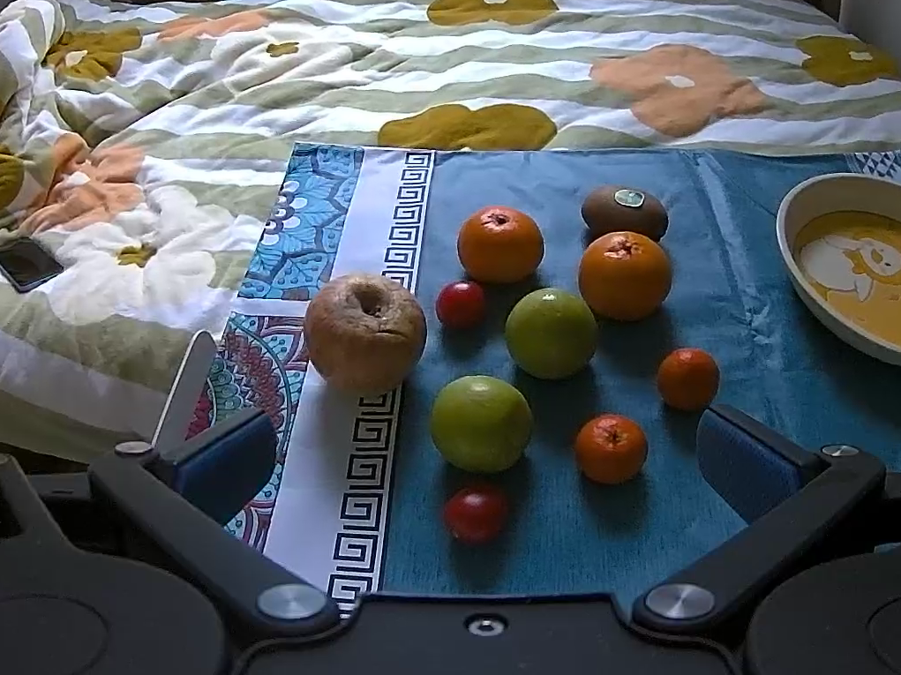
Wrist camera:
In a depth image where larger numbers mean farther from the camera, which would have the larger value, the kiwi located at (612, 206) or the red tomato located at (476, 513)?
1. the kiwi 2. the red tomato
1
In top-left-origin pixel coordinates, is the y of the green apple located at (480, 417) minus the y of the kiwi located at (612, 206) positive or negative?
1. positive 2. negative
1
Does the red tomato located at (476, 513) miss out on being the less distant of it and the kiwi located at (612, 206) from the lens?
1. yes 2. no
2
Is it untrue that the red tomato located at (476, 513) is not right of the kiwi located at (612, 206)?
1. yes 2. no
2
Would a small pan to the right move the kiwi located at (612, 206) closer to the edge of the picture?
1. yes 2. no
2
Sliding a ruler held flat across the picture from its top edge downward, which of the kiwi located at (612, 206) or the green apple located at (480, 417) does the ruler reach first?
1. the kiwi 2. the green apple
1
